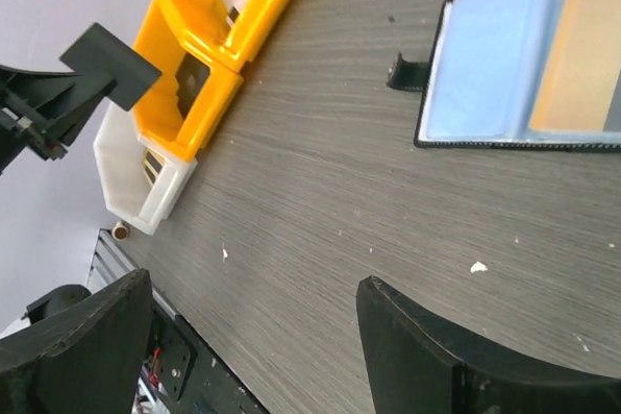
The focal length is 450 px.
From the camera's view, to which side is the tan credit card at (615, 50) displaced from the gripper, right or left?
right
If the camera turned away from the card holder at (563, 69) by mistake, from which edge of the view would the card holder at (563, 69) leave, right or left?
right
